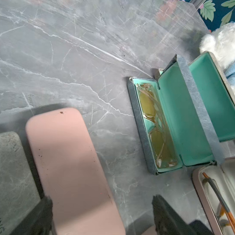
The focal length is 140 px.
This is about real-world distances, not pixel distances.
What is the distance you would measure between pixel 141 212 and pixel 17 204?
15.8 centimetres

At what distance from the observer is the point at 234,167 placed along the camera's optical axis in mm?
279

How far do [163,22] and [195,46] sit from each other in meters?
0.120

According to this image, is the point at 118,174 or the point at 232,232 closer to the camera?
the point at 118,174

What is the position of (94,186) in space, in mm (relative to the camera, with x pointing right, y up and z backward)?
(-27, -73, -161)

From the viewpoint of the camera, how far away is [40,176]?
142 millimetres

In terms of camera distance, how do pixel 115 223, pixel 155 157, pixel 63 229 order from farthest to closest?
1. pixel 155 157
2. pixel 115 223
3. pixel 63 229

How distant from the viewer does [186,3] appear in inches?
22.78

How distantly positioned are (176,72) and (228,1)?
1.734 ft

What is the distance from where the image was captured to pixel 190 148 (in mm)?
242

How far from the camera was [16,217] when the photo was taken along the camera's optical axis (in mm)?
121

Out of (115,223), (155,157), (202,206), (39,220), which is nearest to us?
(39,220)

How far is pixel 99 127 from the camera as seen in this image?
8.89 inches

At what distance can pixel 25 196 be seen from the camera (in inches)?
5.07

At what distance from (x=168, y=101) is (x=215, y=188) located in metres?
0.160

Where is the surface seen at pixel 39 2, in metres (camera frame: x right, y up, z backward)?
(-0.147, 0.203, -0.264)

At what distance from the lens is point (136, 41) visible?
13.74 inches

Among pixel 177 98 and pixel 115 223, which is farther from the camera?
pixel 177 98

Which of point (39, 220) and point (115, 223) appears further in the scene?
point (115, 223)

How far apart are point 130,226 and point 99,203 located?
0.228 ft

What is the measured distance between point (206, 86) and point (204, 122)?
0.125 m

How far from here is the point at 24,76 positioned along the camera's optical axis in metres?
0.201

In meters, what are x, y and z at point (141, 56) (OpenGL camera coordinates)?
(0.052, 0.131, -0.335)
